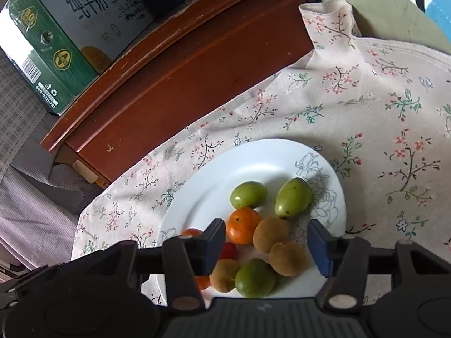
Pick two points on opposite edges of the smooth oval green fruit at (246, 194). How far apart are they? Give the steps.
Real span ≈ 3.4 cm
Opposite edges: (230, 195), (267, 194)
Apparent span = √((267 − 230)² + (195 − 194)²) = 37 px
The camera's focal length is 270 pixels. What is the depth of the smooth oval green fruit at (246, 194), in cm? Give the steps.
Depth = focal length × real span ÷ apparent span = 270 × 3.4 ÷ 37 = 24.8 cm
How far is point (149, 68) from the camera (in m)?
0.318
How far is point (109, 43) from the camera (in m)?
0.331
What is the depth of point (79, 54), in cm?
26.5
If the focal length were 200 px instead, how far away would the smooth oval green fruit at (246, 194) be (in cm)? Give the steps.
Depth = focal length × real span ÷ apparent span = 200 × 3.4 ÷ 37 = 18.4 cm
